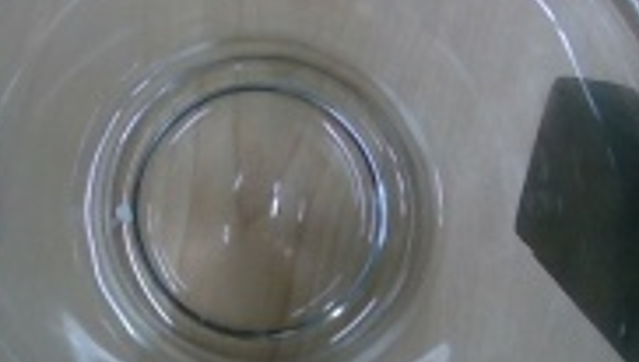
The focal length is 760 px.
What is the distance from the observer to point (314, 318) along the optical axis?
0.485 feet

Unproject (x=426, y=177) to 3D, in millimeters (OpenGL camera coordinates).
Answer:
(19, 1, -149)

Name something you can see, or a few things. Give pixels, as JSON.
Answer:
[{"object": "clear glass bowl", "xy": [307, 181]}]

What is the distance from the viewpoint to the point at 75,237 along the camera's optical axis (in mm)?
141

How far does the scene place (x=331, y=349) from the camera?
147 mm

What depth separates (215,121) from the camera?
0.15 meters

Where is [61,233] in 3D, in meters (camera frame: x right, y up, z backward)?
(-0.049, -0.010, -0.140)

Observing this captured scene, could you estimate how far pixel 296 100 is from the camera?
0.491 feet

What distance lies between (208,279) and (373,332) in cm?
3.2

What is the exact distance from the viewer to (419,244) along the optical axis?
0.492ft

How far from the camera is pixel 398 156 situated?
0.492 feet

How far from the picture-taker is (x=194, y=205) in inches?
5.76
